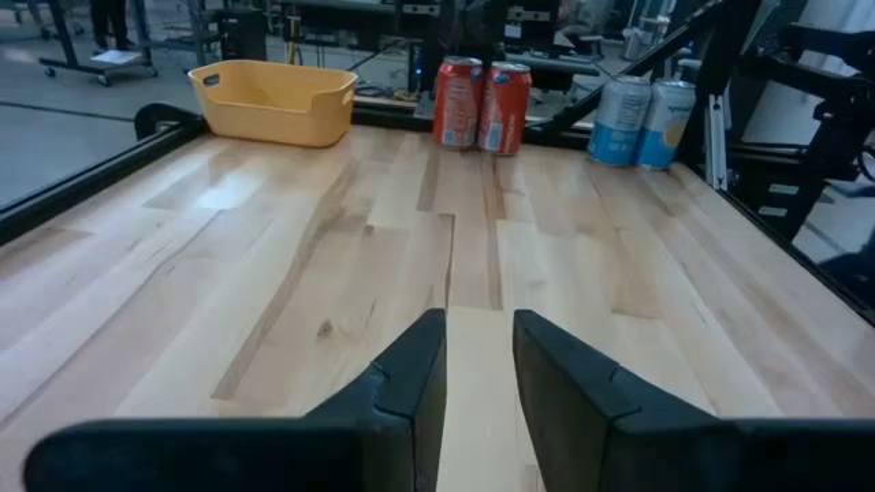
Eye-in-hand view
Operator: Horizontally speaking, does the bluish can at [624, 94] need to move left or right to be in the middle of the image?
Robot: left
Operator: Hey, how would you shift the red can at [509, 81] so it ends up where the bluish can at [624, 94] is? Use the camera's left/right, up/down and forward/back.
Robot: right: 6.4 inches; down: 0.5 inches; forward: 0.6 inches
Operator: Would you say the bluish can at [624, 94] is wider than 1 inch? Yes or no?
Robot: yes
